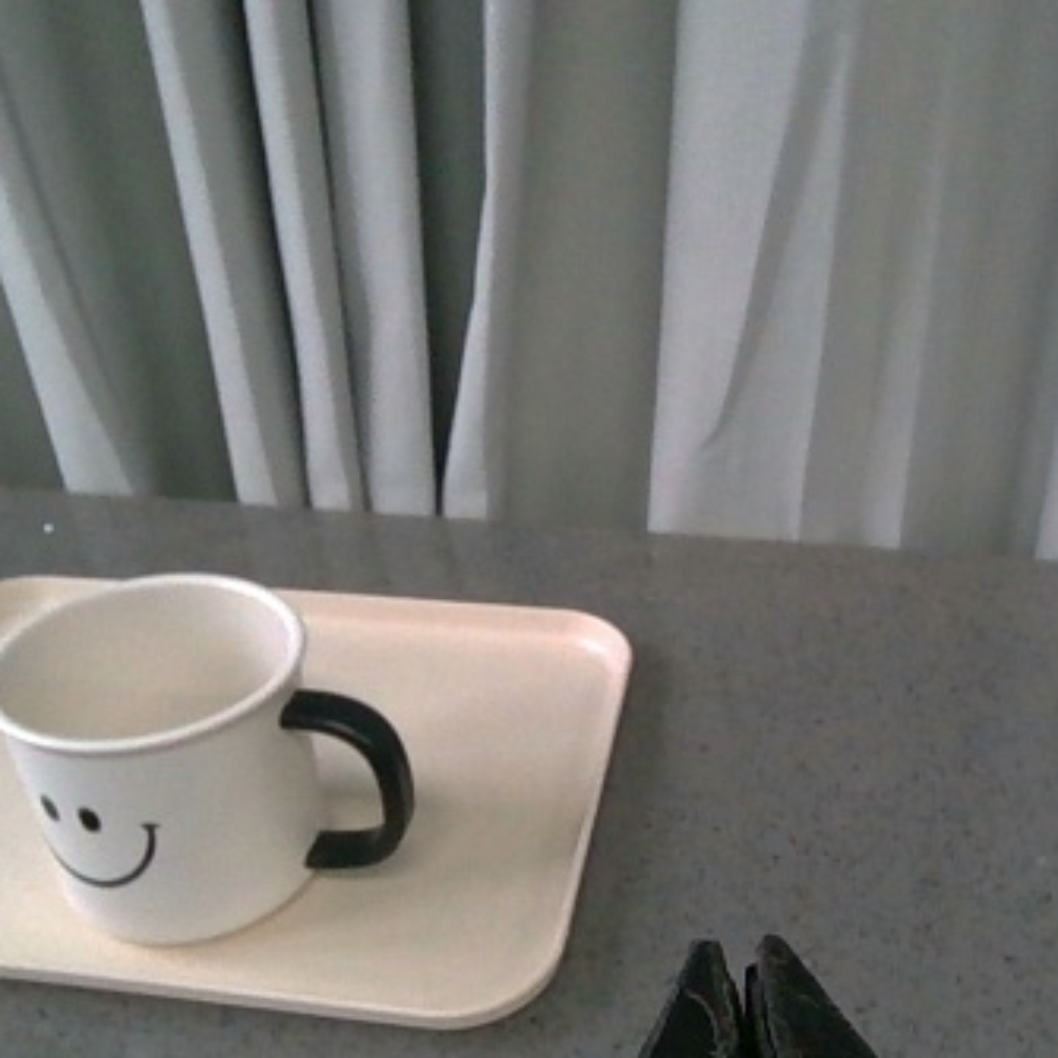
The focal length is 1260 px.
(1) How wide is the mug @ (191, 765), for grasping purposes?
Solution: 8.9cm
(2) Could you tell me how far apart the handle @ (326, 712) and the mug @ (191, 765) really are?
Solution: 4.3cm
